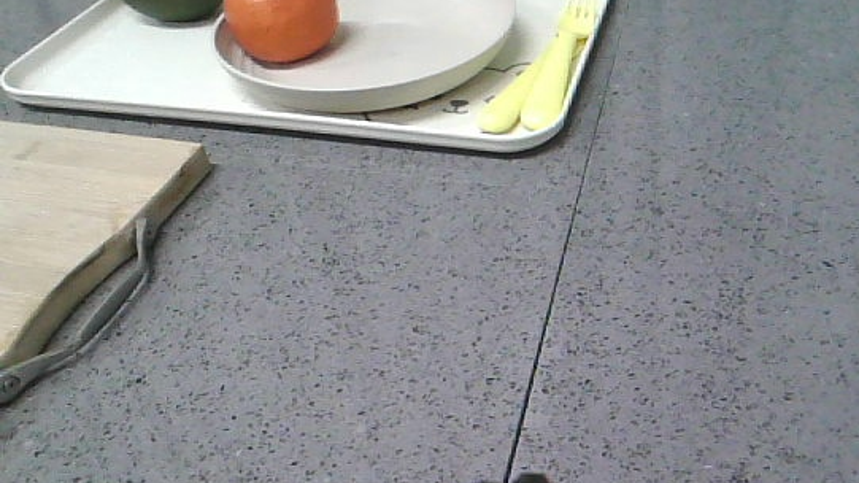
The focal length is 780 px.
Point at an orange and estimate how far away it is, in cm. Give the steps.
Position in the image: (280, 8)
Edges: (224, 12), (337, 12)
Apparent size = 337 - 224 = 113 px
True size ≈ 7.0 cm
Depth = focal length × true size / apparent size = 780 × 7.0 / 113 = 48.3 cm
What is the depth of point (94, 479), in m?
0.302
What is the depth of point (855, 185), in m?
0.413
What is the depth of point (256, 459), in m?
0.305
